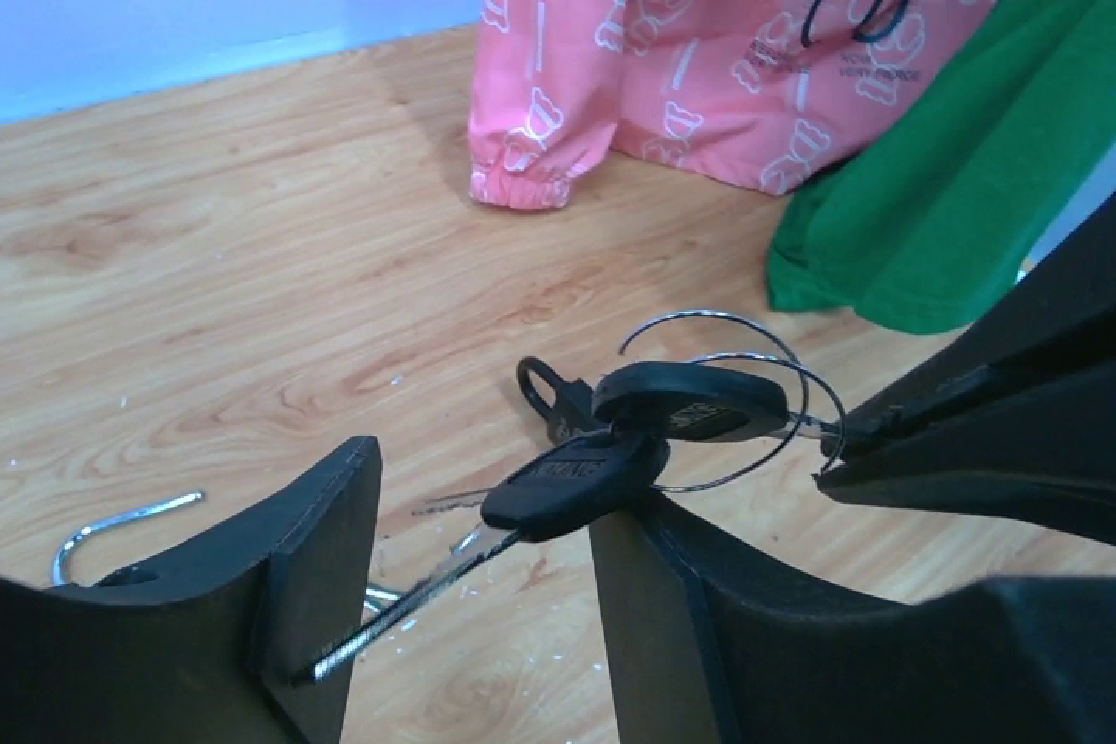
approx. length of the key at <681, 402> (millimetres) = 29
the key at <681, 402> distance from lens (millimetres) = 98
